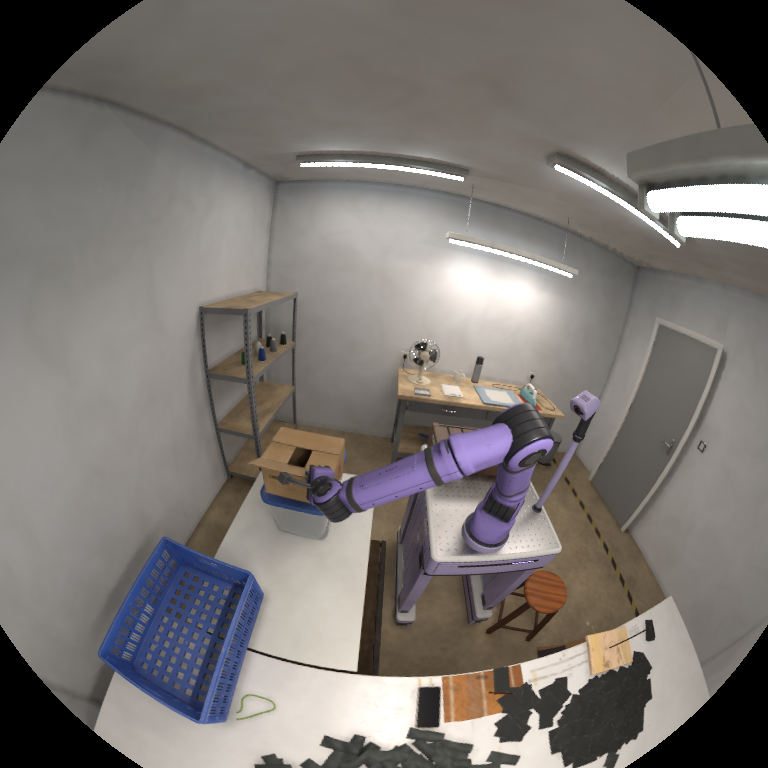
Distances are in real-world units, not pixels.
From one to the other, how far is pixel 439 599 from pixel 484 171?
2.840 metres

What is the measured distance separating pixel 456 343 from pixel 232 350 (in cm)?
203.6

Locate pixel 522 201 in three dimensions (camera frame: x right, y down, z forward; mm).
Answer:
(1145, -1509, 1702)

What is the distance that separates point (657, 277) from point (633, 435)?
68.71 inches

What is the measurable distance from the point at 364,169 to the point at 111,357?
2.095m

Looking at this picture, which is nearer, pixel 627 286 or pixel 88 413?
pixel 88 413

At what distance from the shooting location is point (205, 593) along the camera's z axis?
63.5 centimetres

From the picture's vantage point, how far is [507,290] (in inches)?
91.21

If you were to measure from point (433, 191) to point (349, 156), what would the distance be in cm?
92.4

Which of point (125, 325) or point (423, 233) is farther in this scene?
point (423, 233)

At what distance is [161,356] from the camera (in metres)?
1.183

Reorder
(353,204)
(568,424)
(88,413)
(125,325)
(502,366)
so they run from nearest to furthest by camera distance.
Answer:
(88,413) → (125,325) → (353,204) → (502,366) → (568,424)

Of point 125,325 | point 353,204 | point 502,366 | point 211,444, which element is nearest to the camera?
point 125,325

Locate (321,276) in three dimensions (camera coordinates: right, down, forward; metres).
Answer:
(-0.580, -0.998, 2.358)

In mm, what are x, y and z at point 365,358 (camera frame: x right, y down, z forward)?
(-182, -251, 2675)

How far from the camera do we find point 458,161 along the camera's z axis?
128.4cm

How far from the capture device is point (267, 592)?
0.733m

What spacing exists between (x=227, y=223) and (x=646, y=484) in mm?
4266

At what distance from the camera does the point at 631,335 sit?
2.213 m

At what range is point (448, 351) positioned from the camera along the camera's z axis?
102.48 inches

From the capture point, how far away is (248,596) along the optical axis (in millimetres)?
592

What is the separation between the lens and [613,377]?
8.239 feet

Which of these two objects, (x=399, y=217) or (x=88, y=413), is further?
(x=399, y=217)
